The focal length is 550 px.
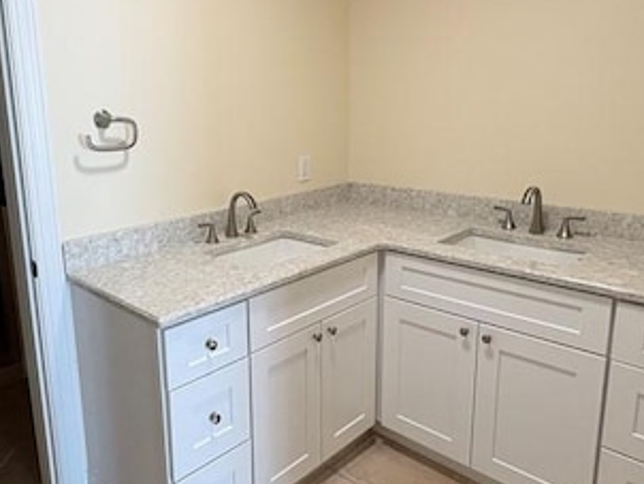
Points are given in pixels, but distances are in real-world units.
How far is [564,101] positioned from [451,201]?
2.01ft

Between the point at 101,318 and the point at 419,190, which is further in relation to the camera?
the point at 419,190

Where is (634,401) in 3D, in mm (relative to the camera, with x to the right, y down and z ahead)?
(888, 455, 1786)

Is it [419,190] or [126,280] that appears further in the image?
[419,190]

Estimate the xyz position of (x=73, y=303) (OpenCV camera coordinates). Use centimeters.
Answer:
(-84, 20, 178)

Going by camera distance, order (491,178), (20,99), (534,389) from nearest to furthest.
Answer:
(20,99)
(534,389)
(491,178)

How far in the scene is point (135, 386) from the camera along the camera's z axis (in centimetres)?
162

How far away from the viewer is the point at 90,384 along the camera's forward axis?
183 centimetres

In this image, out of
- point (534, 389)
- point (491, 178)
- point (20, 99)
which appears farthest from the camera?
point (491, 178)

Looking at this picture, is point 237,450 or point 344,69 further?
point 344,69

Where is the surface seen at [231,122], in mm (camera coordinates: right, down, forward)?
(-391, -502, 2242)

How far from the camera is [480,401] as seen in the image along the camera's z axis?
2.09m

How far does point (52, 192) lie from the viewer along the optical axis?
1.67 metres

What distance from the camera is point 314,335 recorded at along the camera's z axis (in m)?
1.99

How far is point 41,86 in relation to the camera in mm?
1583

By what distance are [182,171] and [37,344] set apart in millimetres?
802

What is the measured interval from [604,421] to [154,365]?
1365mm

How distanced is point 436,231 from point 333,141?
0.74m

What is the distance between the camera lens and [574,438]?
191 centimetres

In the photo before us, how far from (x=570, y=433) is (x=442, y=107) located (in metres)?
1.36

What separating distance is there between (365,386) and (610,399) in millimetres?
860

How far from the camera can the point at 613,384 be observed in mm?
1811

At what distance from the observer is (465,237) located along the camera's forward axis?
2401mm
